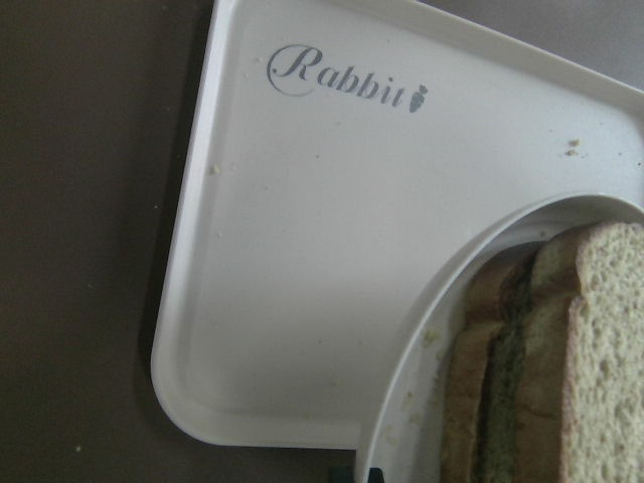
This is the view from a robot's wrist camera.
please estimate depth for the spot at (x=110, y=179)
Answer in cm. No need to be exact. About 20 cm
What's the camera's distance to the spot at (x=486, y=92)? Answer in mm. About 273 mm
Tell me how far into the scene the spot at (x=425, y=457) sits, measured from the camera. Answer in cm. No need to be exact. About 17 cm
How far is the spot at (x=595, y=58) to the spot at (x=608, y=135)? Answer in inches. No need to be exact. About 2 in
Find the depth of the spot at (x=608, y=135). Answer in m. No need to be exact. About 0.30 m
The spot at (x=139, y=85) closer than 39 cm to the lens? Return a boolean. True
